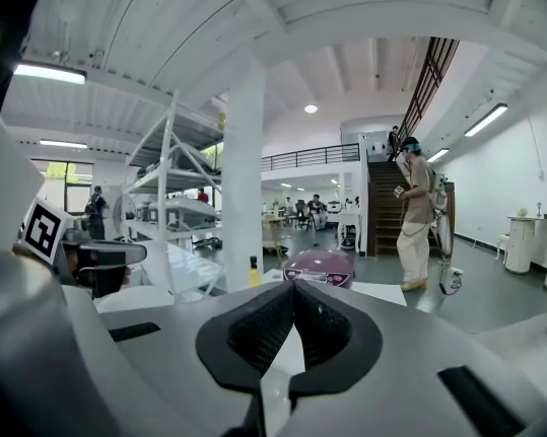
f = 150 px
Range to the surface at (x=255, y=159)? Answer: roughly 1.20 m
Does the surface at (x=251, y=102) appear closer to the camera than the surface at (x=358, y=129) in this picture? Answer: yes
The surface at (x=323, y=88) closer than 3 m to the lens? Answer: no
